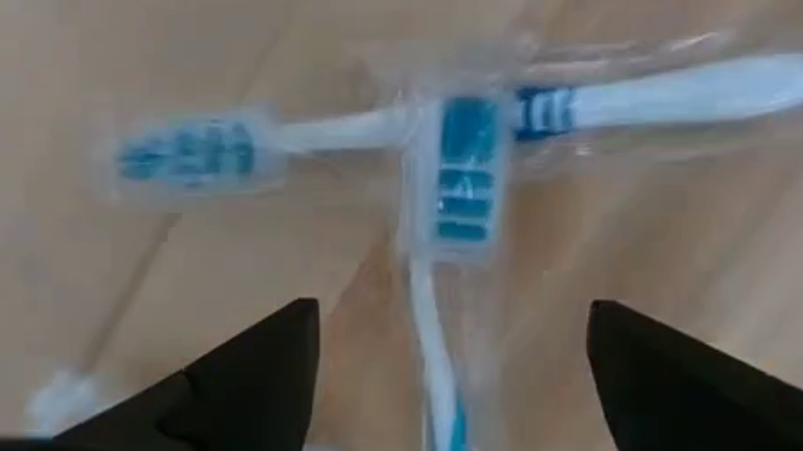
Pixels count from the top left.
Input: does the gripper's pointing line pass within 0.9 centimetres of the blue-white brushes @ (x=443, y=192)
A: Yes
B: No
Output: B
